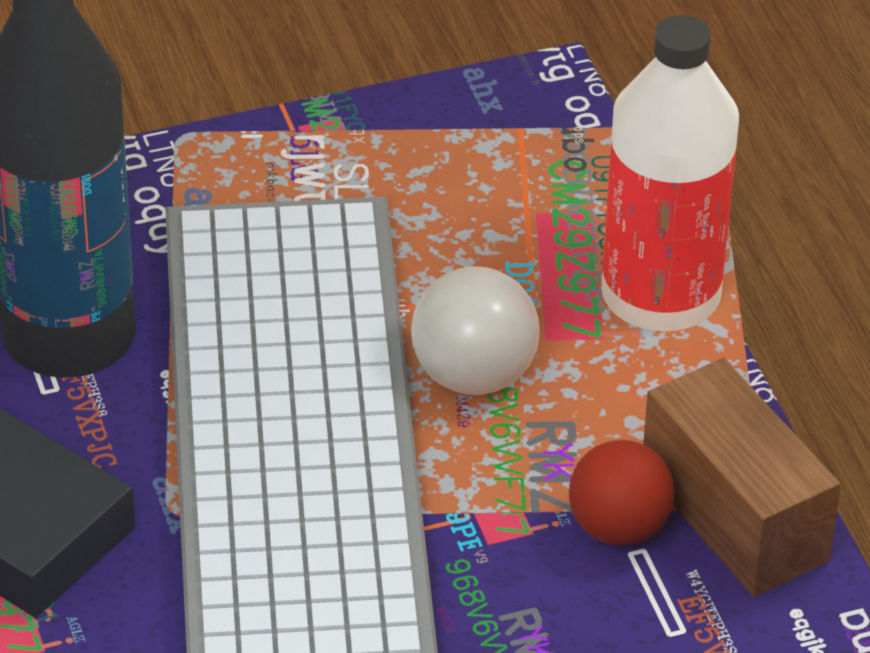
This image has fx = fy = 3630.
Depth to the ball seen at (475, 330), please. (Unit: m) No need to be exact. Tell me briefly.
Answer:
2.0 metres or so.
Depth to the surface at (351, 257), please. (Unit: m) No need to be exact. Tell me briefly.
Answer:
2.1 metres or so.
Depth to the keyboard seen at (294, 432), please. (Unit: m) No need to be exact. Tell me briefly.
Answer:
2.0 metres or so.
Depth to the bottle seen at (670, 185), please. (Unit: m) No need to be exact. Tell me briefly.
Answer:
2.0 metres or so.
